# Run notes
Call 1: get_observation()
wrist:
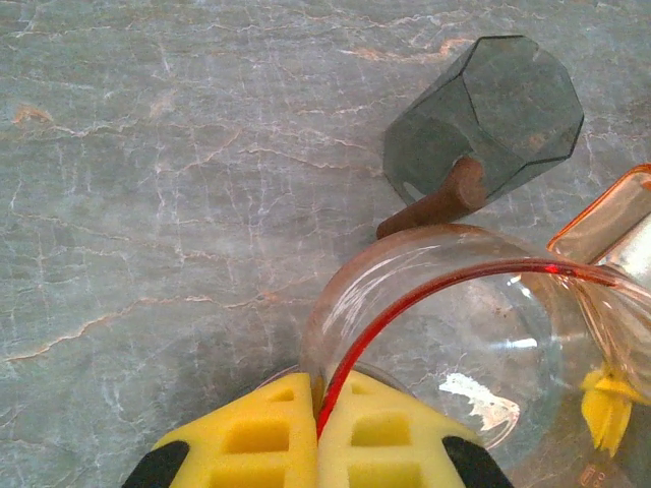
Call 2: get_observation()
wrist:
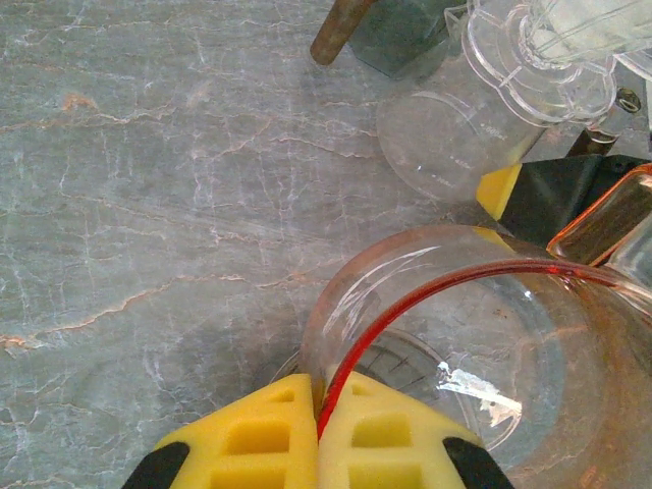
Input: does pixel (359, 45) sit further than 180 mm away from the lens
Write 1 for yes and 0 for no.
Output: 1
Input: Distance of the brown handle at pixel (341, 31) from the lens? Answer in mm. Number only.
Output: 261
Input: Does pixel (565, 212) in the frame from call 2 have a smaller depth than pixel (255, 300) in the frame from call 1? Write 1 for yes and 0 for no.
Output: 1
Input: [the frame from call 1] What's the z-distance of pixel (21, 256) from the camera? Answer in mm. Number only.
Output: 219
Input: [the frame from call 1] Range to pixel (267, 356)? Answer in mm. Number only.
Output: 244
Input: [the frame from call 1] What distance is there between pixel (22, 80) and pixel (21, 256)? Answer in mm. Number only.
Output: 110
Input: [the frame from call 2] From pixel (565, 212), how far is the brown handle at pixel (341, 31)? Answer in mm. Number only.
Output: 176
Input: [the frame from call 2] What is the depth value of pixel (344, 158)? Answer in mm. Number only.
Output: 296
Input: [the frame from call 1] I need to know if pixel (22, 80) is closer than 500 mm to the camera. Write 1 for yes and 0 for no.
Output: 1
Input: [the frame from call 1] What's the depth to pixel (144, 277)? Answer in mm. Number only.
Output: 235
